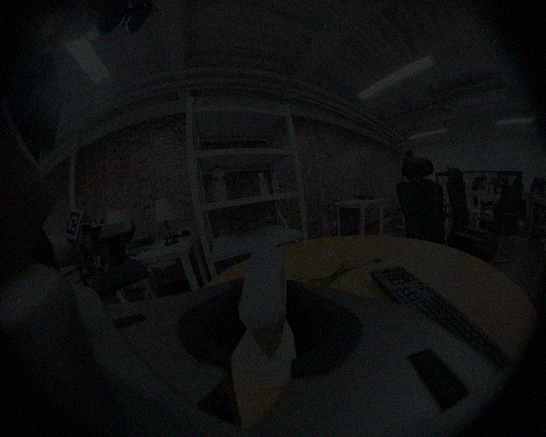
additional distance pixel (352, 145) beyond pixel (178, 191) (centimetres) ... 94
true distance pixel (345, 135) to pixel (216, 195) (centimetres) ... 273
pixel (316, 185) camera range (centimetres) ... 200
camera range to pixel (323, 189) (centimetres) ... 206
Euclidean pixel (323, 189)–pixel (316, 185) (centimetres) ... 18
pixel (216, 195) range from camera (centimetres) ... 101
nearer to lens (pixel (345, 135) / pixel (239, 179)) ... pixel (239, 179)
